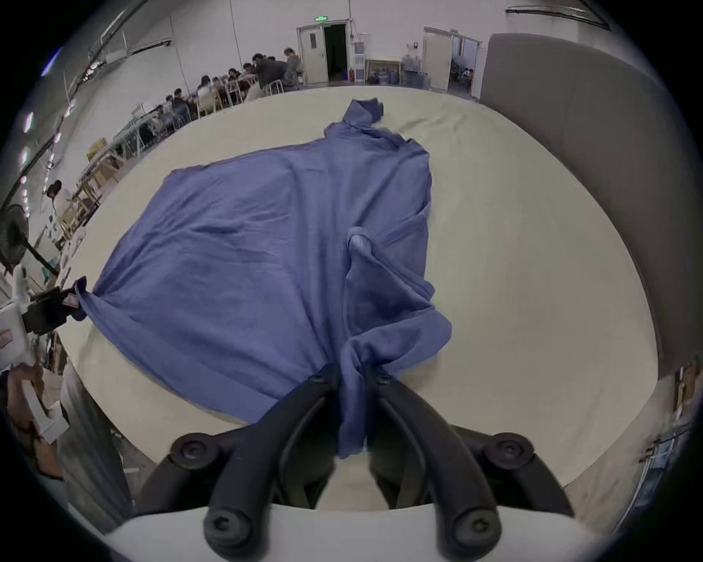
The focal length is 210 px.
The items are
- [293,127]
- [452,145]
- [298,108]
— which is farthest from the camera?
[298,108]

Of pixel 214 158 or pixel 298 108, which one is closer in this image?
pixel 214 158

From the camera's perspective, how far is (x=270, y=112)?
1.738ft

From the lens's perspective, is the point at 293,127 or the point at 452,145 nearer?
the point at 452,145

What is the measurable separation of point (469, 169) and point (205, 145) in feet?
2.206

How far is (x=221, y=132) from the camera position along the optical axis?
0.481 meters

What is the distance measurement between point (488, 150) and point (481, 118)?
0.388m

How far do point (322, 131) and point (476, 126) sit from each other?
1.472 ft

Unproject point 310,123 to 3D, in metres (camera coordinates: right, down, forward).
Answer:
(-0.097, -0.376, 0.397)

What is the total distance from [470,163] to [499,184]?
6.4cm

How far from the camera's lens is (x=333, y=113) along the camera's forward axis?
1.429 feet

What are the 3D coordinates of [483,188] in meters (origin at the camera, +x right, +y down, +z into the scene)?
(0.193, -0.135, 0.245)

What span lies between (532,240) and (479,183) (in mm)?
115

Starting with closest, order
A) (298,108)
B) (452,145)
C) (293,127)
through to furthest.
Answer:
1. (452,145)
2. (293,127)
3. (298,108)

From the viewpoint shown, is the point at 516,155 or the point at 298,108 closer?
the point at 516,155

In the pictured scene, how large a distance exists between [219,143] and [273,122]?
15.7 centimetres

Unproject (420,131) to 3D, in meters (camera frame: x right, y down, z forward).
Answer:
(0.147, -0.316, 0.351)

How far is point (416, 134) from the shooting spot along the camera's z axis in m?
0.340

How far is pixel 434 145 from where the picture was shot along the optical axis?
31.5 centimetres

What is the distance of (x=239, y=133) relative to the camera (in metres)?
0.426

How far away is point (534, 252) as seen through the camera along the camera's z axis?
20.3 cm

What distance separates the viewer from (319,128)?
1.211 feet

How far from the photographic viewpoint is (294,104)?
554 mm
